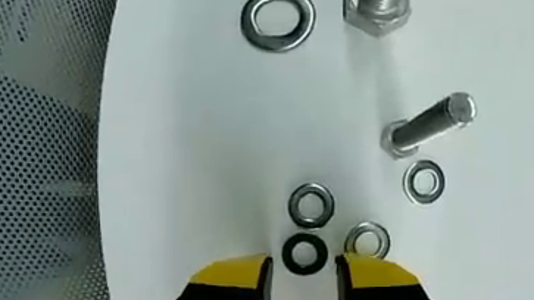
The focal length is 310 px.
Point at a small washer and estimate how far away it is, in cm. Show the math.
Pixel: (309, 188)
Edge pixels: (289, 205), (333, 205)
Span in pixels = 333 − 289 = 44 px
Actual span ≈ 1.9 cm
Distance = focal length × actual span / span in pixels = 310 × 1.9 / 44 = 13.4 cm
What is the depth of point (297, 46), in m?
0.140
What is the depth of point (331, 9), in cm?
14.3
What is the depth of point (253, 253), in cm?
12.5
